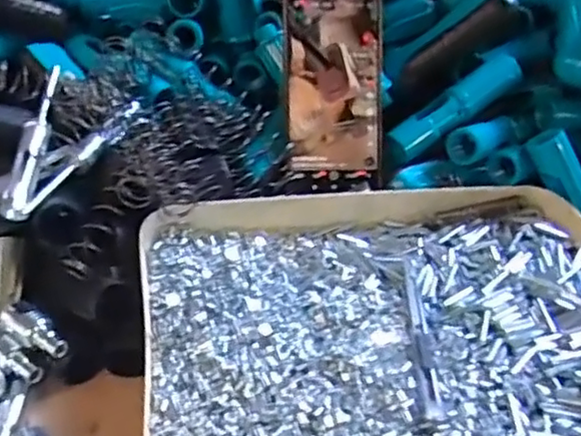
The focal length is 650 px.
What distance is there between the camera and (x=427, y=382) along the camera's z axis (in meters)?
0.38

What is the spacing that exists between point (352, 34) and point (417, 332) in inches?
9.63

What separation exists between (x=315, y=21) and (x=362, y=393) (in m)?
0.29

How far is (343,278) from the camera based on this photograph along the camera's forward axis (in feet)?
1.56

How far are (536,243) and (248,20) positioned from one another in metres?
0.30

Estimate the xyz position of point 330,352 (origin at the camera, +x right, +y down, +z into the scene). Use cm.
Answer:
(2.4, 8.2, 40.0)

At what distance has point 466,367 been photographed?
15.89 inches

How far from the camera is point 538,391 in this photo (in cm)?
39.7

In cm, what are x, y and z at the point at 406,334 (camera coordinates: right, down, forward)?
(7.2, 7.3, 41.2)

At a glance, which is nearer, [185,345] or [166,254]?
[185,345]

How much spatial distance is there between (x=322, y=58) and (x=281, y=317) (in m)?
0.21

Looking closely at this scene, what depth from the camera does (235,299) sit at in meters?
0.43

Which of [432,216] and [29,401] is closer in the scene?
[29,401]

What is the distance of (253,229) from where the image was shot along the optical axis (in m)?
0.49

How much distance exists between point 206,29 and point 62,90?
6.30 inches

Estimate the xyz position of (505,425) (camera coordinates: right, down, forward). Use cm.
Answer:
(12.3, 11.9, 38.0)

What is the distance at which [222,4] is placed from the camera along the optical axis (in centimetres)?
56.8

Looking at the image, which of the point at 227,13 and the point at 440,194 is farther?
the point at 227,13

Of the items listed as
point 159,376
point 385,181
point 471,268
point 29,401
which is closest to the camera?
point 159,376

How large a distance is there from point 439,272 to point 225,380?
0.18 m

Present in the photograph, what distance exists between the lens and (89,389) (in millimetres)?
436

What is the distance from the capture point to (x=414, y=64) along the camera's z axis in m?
0.55

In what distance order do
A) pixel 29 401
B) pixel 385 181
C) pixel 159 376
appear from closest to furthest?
pixel 159 376
pixel 29 401
pixel 385 181
